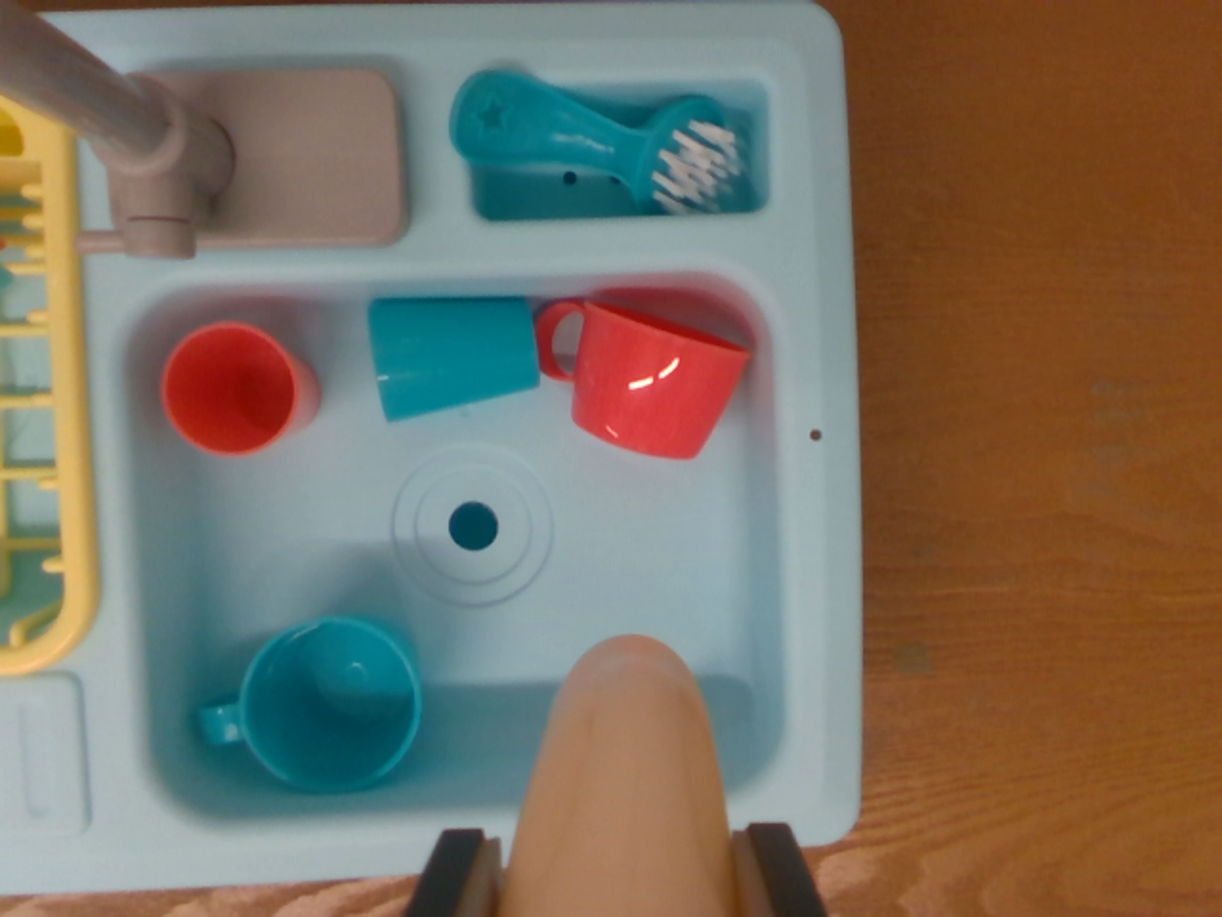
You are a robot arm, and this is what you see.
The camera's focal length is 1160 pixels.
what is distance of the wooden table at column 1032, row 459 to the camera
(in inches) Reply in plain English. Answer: Seen from the camera, the wooden table at column 1032, row 459 lies at a depth of 18.4 inches.
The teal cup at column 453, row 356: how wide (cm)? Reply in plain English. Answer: The width across the teal cup at column 453, row 356 works out to 3.5 centimetres.
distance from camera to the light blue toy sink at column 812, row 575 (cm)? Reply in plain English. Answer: The camera sees the light blue toy sink at column 812, row 575 at a depth of 36.6 centimetres.
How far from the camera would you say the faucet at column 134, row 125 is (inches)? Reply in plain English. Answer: From the viewpoint of this photo, the faucet at column 134, row 125 is 11.0 inches away.
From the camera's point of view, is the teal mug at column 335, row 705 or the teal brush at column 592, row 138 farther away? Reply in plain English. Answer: Comparing the teal mug at column 335, row 705 and the teal brush at column 592, row 138, the more distant object is the teal mug.
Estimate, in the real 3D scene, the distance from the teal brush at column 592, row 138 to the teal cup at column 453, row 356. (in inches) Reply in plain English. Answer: Measured in 3D, the distance from the teal brush at column 592, row 138 to the teal cup at column 453, row 356 is 3.3 inches.
